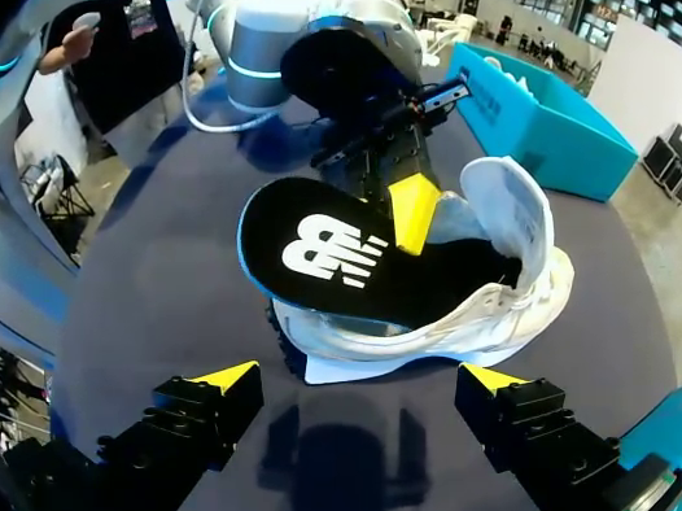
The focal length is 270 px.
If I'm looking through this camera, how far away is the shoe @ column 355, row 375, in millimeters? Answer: 203
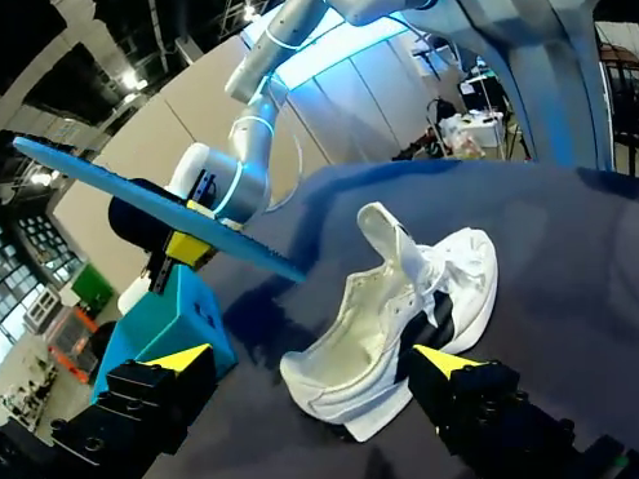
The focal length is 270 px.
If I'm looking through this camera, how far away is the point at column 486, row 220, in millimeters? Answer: 378
